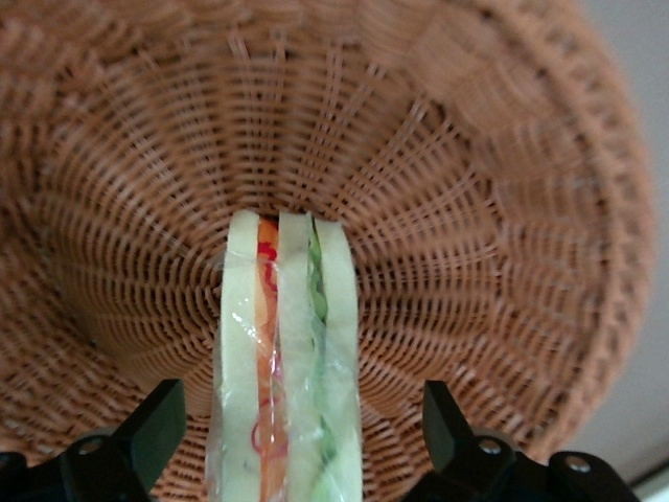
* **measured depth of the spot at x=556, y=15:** 10.5 centimetres.
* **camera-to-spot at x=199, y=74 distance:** 15.2 centimetres.
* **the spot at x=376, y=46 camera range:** 13.6 centimetres.
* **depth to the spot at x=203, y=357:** 21.7 centimetres.
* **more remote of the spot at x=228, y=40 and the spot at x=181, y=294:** The spot at x=181, y=294.
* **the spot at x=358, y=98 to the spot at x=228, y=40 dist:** 5.0 centimetres.
